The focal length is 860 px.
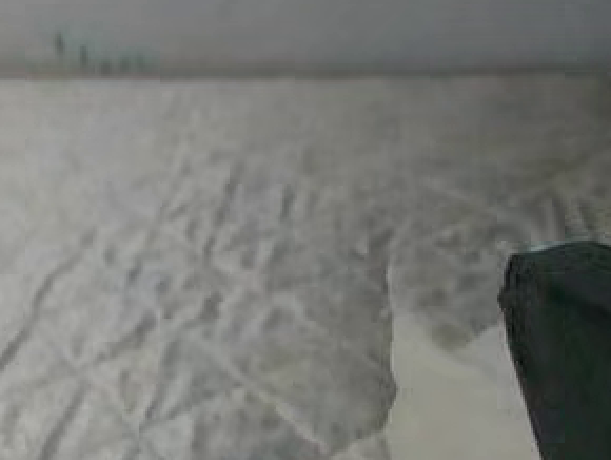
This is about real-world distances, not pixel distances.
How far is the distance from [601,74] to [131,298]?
75.3 centimetres

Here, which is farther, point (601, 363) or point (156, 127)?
point (156, 127)

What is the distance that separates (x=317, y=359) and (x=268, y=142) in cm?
43.6

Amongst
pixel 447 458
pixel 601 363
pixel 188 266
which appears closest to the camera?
pixel 601 363

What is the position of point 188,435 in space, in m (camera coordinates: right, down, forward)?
(-0.087, 0.154, 0.636)

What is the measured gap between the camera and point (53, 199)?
0.972 m

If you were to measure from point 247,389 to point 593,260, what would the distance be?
601 mm

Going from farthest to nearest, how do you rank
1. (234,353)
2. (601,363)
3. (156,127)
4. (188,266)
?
(156,127)
(188,266)
(234,353)
(601,363)

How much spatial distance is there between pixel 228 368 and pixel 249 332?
5.0cm

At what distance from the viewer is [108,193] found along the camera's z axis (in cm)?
98.0

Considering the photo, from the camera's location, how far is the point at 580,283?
94mm

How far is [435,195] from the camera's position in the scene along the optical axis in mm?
960

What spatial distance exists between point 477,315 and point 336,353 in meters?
0.132

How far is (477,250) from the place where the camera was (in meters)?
0.861

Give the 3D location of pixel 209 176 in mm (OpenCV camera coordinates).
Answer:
(-114, -63, 1012)

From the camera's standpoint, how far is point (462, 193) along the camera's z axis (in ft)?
3.159

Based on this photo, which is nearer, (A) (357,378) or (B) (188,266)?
(A) (357,378)

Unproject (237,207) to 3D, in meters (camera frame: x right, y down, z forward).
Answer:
(-0.076, -0.024, 0.942)

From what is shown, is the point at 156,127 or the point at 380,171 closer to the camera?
the point at 380,171

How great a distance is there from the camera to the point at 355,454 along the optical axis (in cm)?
62.3

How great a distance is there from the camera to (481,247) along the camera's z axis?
0.865m

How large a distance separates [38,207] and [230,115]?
332mm

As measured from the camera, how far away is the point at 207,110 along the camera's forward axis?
1193 millimetres
